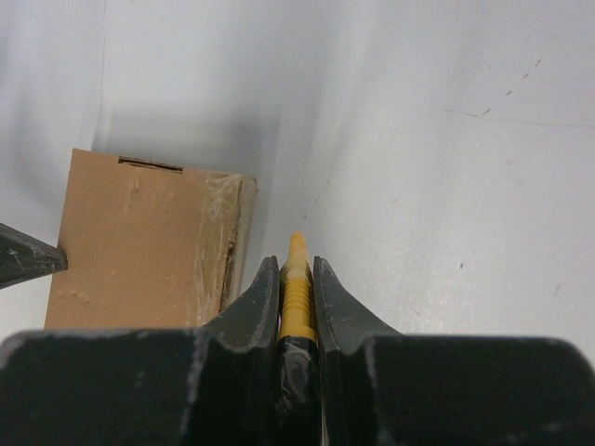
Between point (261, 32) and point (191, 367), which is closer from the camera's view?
point (191, 367)

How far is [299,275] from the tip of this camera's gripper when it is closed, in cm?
2.3

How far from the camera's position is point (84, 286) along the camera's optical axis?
0.253 metres

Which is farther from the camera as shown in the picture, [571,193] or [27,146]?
[27,146]

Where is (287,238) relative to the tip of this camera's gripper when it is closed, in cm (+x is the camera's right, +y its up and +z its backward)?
(-0.7, 0.5, -11.7)

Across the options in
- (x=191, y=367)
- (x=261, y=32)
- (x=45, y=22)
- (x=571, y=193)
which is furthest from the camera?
(x=45, y=22)

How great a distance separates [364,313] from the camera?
9.0 cm

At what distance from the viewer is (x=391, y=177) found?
0.257 m

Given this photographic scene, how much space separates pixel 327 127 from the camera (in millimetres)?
264

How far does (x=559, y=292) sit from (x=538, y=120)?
0.384 ft

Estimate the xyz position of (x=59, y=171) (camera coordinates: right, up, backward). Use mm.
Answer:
(-195, 41, -297)

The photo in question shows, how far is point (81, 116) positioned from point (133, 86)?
0.050 metres

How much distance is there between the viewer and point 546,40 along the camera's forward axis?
24.5 cm

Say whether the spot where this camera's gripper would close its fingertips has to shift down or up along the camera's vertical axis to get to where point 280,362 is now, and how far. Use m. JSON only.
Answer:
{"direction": "down", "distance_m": 0.017}

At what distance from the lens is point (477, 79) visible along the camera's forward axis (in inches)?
9.85

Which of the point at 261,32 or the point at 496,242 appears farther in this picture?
the point at 261,32

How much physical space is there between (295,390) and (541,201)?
23.7 centimetres

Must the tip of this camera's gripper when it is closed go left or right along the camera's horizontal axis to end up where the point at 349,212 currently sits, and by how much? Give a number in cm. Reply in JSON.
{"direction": "right", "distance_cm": 3.7}

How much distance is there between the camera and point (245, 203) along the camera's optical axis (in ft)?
0.822

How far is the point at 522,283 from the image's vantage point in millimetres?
244

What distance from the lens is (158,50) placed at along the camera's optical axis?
0.282m

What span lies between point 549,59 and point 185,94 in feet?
0.854

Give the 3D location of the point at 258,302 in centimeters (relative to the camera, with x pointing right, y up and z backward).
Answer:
(-1.1, -2.2, -9.8)

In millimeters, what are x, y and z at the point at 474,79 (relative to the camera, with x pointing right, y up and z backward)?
(122, 99, -250)

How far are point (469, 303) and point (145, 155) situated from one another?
26.3 cm

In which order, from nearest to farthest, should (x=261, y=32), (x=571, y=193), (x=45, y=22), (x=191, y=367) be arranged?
(x=191, y=367) → (x=571, y=193) → (x=261, y=32) → (x=45, y=22)

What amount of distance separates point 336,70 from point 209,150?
11.0cm
